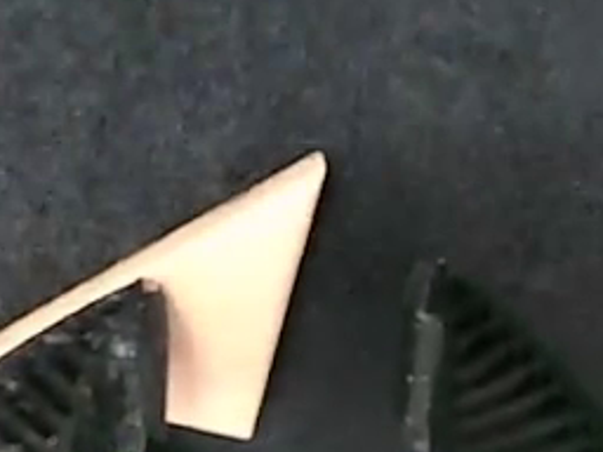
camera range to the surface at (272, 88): 11.1 cm
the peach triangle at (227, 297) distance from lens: 11.9 cm
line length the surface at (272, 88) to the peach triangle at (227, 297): 2.5 cm
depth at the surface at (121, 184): 11.5 cm
